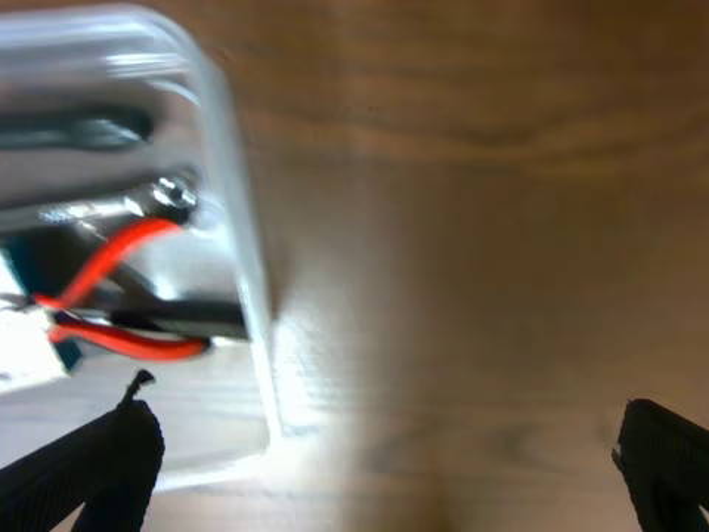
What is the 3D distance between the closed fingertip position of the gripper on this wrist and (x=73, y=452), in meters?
0.053

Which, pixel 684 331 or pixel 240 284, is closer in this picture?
pixel 240 284

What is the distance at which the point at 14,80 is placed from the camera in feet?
0.798

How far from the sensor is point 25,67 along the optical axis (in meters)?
0.242

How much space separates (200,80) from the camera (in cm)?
24.7

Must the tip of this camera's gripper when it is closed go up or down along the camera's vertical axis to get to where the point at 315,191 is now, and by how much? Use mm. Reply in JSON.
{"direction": "up", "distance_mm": 76}

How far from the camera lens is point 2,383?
0.847 ft

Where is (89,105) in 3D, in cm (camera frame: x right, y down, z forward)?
(-13.2, -8.0, 24.6)

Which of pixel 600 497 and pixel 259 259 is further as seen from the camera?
pixel 600 497

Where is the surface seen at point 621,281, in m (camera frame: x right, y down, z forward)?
(0.176, 0.010, 0.303)

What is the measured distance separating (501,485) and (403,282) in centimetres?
19.0

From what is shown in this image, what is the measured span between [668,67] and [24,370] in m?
0.384

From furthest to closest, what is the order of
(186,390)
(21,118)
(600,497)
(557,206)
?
(600,497) > (186,390) > (557,206) > (21,118)

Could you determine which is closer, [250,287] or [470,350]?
[250,287]

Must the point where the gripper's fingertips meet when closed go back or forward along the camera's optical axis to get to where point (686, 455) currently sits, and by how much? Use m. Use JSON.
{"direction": "back", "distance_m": 0.023}

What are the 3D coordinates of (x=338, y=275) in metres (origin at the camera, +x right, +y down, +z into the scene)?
(-0.009, 0.006, 0.291)

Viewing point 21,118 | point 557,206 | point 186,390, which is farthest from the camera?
point 186,390

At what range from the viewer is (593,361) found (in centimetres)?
32.5

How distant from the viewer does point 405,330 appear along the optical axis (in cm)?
30.7

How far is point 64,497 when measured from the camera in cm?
7.3

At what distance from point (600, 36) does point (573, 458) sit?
0.969 feet

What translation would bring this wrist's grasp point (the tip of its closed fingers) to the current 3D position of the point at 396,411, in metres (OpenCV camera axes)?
(0.023, 0.066, 0.235)

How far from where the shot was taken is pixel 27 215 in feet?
0.874

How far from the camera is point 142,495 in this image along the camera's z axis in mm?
94

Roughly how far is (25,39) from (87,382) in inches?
7.62

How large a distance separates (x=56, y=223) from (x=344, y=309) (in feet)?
0.544

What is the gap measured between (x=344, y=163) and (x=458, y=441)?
8.45 inches
